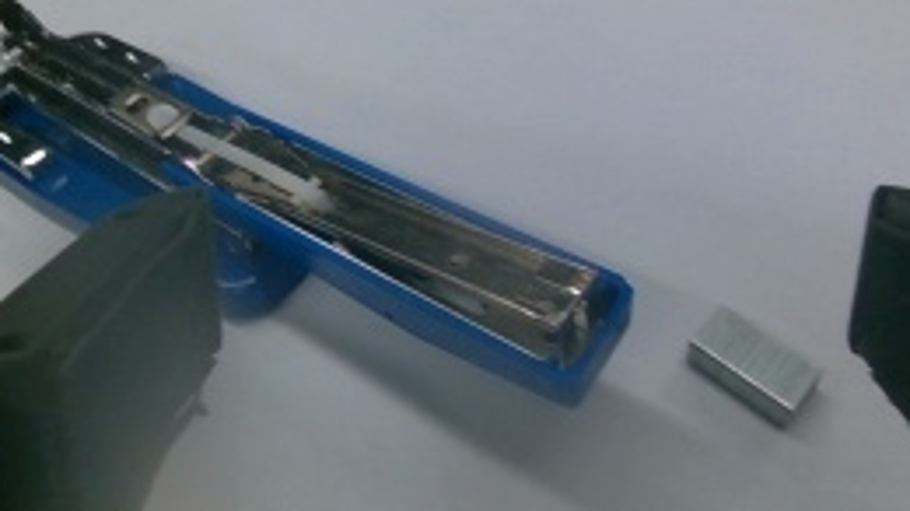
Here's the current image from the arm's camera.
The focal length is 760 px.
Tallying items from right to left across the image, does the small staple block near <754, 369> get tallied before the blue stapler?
yes
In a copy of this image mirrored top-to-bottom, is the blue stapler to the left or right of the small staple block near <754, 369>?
left
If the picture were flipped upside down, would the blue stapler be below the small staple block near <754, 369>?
yes
